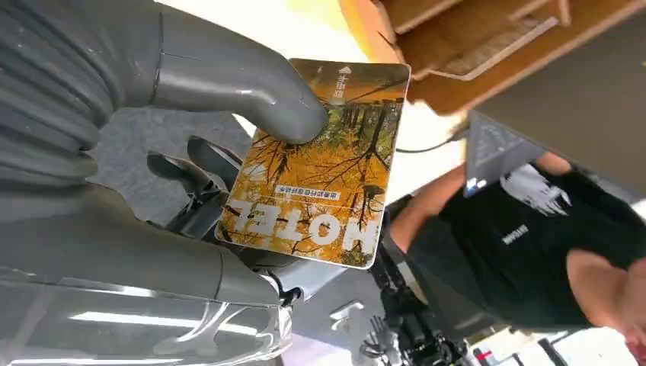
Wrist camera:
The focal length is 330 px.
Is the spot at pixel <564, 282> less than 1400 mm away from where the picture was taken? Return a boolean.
True
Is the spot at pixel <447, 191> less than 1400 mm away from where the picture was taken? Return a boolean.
True
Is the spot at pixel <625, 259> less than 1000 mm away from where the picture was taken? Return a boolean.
True
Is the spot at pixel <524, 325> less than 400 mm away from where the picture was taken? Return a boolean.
False
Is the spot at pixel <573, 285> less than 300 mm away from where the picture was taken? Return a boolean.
False
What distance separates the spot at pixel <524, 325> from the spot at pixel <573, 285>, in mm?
134 mm.
